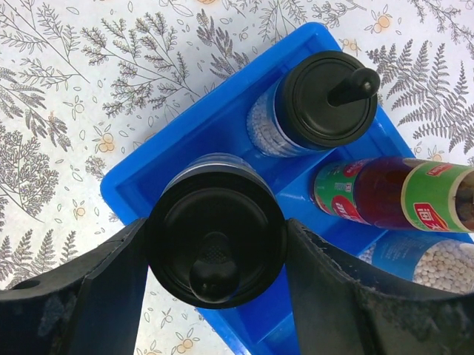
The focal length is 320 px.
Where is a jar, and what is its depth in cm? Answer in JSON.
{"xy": [312, 112], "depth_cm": 20.0}
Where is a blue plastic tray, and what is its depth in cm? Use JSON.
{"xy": [253, 325], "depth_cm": 26.5}
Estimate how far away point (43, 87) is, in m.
0.286
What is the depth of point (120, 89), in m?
0.295
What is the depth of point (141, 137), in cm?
29.9
